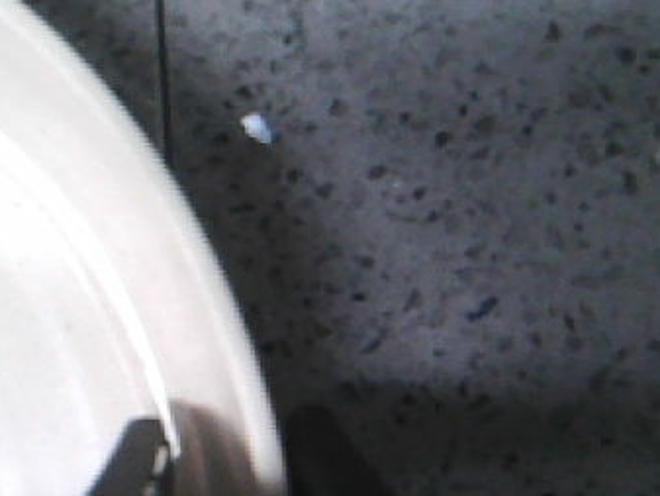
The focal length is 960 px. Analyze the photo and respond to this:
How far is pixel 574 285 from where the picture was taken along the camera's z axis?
128 mm

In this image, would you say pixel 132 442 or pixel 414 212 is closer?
pixel 132 442

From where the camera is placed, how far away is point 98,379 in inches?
4.83

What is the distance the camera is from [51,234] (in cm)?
12.5

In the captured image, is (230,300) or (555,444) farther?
(555,444)

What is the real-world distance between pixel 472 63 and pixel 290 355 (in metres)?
0.047

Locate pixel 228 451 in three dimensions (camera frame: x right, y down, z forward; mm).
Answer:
(-11, 22, 106)

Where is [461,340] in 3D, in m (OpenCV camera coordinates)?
(0.017, 0.012, 0.129)

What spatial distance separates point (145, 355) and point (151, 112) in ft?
0.126

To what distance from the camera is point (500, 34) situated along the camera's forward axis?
13.4 cm

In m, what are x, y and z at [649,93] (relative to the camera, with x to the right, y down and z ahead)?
(0.041, -0.020, 0.131)

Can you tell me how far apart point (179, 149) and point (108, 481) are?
0.185ft

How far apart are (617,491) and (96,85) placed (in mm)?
80

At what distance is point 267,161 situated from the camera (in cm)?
13.5

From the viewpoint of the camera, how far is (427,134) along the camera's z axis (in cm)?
13.3

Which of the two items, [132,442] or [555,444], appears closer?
[132,442]

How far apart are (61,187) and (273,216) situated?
0.030 m

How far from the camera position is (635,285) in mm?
128

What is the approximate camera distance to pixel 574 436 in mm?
126

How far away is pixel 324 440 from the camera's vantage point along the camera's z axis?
105 mm
